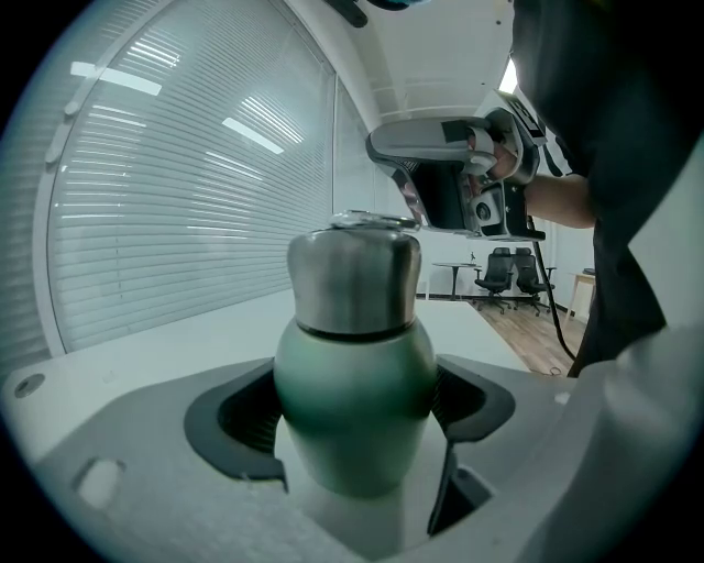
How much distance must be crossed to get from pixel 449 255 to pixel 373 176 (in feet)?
6.583

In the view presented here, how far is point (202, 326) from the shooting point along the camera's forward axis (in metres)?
0.274

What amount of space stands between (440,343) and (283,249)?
619 millimetres

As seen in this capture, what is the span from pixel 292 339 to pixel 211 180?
1.737 ft

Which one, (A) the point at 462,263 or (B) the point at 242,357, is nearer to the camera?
(B) the point at 242,357

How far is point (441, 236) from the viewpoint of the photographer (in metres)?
2.829

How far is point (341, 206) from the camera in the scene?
1085 mm

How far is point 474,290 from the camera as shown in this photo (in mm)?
2957

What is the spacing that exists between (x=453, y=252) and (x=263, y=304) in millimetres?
3255

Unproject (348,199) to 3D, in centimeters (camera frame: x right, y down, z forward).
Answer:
(-4.4, -63.1, 118.8)

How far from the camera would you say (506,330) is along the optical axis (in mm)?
1633

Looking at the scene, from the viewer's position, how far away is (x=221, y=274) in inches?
15.73

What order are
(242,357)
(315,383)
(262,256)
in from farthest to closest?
(262,256), (242,357), (315,383)

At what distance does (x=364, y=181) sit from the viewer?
1549 millimetres

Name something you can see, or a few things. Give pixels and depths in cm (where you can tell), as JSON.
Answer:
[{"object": "steel lid", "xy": [355, 279], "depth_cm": 8.4}, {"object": "pale green bottle", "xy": [355, 401]}]

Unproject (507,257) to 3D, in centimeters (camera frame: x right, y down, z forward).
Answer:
(290.5, -46.5, 247.6)

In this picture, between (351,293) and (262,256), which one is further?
(262,256)

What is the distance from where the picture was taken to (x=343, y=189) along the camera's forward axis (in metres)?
1.103
